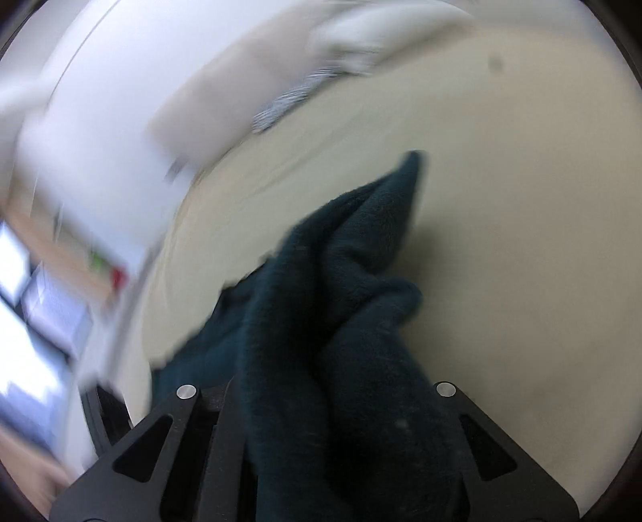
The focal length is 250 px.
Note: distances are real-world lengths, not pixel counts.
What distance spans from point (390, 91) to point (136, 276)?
1.76 metres

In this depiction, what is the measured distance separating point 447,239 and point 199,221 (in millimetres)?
700

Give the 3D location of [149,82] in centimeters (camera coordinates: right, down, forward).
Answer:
(-129.6, -138.9, 120.9)

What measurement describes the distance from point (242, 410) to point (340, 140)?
47.4 cm

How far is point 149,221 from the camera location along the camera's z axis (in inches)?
69.19

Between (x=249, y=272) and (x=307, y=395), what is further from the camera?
(x=249, y=272)

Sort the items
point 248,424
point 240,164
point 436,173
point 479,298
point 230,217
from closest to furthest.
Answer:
point 248,424, point 479,298, point 436,173, point 230,217, point 240,164

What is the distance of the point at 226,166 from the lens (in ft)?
3.40

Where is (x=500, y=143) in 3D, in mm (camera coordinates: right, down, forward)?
(208, -135, 202)

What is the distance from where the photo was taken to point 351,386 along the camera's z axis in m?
0.07

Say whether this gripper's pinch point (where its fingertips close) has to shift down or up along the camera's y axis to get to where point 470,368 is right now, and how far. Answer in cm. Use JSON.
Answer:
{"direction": "down", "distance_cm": 2.6}

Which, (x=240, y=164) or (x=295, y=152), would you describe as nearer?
(x=295, y=152)

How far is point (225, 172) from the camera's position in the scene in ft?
3.10

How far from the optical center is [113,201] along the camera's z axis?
58.54 inches

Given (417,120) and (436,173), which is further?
(417,120)

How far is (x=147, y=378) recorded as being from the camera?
1.037 ft

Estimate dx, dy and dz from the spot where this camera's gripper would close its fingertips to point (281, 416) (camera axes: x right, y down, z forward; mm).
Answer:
(-11, 6, -69)

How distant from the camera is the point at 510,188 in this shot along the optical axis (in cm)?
16.8

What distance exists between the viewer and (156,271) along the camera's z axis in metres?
0.69

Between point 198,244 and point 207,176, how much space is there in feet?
2.85

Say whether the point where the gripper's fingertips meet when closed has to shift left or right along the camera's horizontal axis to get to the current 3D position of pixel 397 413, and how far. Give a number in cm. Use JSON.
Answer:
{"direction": "right", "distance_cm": 2.1}

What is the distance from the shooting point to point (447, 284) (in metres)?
0.16

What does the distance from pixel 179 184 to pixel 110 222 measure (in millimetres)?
681

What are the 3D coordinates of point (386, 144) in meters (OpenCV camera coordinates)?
(0.101, -0.174, 0.330)

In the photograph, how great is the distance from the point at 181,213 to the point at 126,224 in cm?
105.0

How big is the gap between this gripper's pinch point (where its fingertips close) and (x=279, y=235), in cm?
23.1

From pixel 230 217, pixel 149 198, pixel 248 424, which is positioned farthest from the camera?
pixel 149 198
